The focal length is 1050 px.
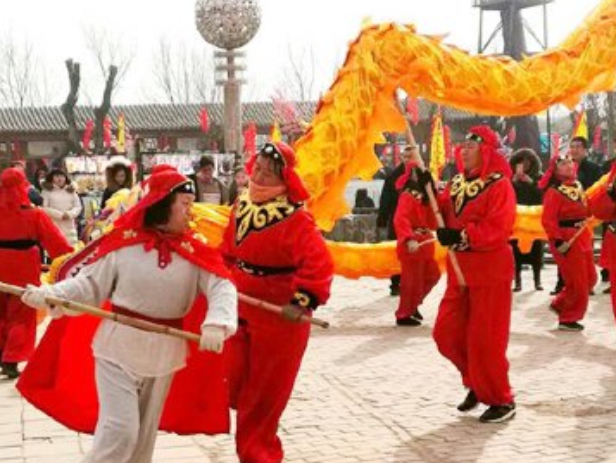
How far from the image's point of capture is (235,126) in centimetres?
1953

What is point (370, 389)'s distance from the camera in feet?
25.1

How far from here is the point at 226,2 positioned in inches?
638

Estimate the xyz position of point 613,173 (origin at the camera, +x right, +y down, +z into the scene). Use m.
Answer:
(2.40, -0.45, 8.29)

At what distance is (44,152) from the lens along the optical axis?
4184cm

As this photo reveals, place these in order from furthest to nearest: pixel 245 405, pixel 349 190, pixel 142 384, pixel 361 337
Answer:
pixel 349 190, pixel 361 337, pixel 245 405, pixel 142 384

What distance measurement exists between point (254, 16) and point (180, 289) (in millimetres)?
12416

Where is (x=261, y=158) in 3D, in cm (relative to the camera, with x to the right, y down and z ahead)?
(-24, -38, 554)

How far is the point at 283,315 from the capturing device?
17.1ft

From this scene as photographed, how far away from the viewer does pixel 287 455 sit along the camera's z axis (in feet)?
19.3

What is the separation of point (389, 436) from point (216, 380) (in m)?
1.58

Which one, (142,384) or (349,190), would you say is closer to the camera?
(142,384)

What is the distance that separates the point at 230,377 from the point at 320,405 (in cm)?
170

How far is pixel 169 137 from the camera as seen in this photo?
139 ft

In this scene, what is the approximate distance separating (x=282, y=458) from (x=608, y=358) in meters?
4.09

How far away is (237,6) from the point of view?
16.2 metres

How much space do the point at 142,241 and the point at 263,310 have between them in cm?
102

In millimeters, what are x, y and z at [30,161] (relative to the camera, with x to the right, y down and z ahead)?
(-9466, -2377, 36027)

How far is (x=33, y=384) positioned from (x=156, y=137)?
3775cm

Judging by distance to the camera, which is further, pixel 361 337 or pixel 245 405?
pixel 361 337

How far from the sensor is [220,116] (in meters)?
44.1

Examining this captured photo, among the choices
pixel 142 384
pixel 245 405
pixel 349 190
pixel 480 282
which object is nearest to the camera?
pixel 142 384

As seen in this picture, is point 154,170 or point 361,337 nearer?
point 154,170
